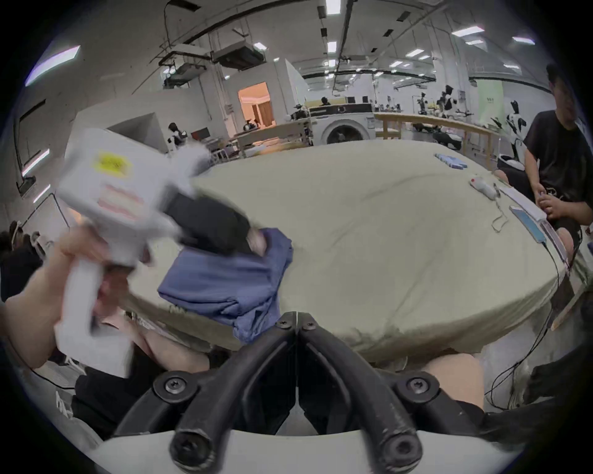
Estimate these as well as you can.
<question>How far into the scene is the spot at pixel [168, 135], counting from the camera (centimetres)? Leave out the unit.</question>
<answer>354.0</answer>
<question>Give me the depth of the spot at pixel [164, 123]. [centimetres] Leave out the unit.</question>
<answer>333.7</answer>
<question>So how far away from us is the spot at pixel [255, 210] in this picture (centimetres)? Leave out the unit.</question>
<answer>44.6</answer>
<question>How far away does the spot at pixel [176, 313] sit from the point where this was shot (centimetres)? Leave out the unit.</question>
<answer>24.5</answer>
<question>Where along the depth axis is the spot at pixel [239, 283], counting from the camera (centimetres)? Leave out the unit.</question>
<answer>24.4</answer>
